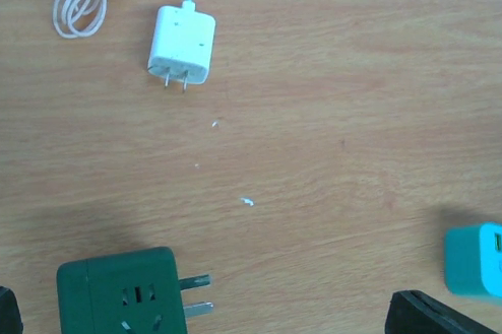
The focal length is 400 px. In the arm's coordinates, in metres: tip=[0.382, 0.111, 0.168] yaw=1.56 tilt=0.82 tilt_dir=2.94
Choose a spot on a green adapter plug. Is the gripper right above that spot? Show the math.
Green adapter plug: pixel (123, 315)
Going straight down, the gripper lands at: (162, 311)
Error right in the image ≈ -0.018 m
Error up in the image ≈ -0.002 m
Image right, in the arm's axes = (cos(yaw), sin(yaw)) = (cos(1.56), sin(1.56)) = (0.011, 1.000)
Image up, in the arm's axes = (-sin(yaw), cos(yaw)) = (-1.000, 0.011)
Move = error right × image right + error up × image up = -0.018 × (0.011, 1.000) + (-0.002) × (-1.000, 0.011) = (0.002, -0.018) m
Goal = tip + move = (0.382, 0.111) + (0.002, -0.018) = (0.384, 0.093) m
Length of the move = √(0.002² + (-0.018)²) = 0.018 m
Lined up (within 0.02 m)? 0.018 < 0.02, so yes
